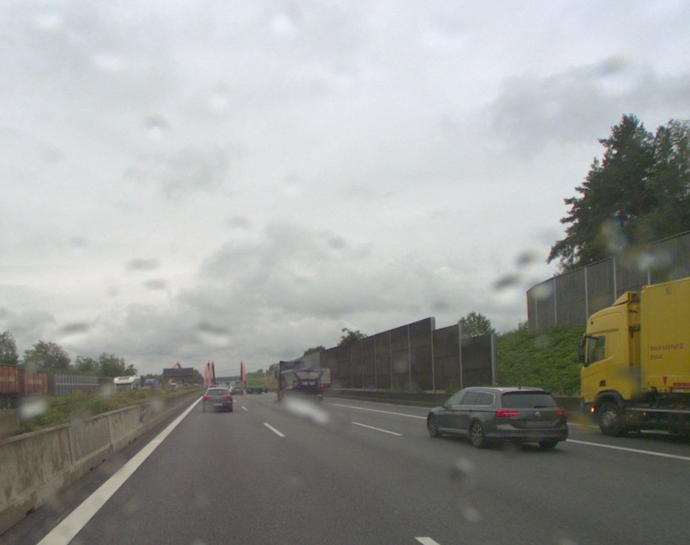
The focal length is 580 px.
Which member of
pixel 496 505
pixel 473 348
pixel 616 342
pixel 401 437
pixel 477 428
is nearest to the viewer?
pixel 496 505

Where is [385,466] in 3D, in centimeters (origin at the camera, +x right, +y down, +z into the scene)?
(69, 349, 1065)

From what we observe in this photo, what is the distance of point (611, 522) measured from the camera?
22.2 ft

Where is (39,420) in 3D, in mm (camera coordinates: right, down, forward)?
(-10317, 4781, 17486)

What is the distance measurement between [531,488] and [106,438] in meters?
7.99

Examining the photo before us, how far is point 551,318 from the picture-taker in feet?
168

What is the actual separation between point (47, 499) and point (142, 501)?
1.25 meters

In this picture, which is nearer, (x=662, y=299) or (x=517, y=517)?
(x=517, y=517)

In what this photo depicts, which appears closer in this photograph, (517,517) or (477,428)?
(517,517)

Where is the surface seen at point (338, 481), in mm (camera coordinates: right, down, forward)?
(-121, 3205, 8897)

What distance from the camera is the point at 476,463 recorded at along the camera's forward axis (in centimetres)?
1145

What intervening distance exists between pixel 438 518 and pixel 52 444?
520 centimetres

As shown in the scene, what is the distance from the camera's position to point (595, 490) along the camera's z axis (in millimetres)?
8918

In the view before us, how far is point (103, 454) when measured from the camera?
10.4 metres

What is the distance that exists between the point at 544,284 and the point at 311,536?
163 ft

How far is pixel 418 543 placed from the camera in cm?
550

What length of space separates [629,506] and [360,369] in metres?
57.4

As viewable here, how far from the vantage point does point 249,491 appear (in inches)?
309

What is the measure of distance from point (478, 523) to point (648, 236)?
4280 cm

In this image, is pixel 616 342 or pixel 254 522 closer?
pixel 254 522

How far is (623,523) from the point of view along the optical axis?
6749 mm

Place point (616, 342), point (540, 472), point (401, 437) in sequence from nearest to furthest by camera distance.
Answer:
1. point (540, 472)
2. point (401, 437)
3. point (616, 342)

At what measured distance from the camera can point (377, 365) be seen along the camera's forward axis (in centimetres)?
5836
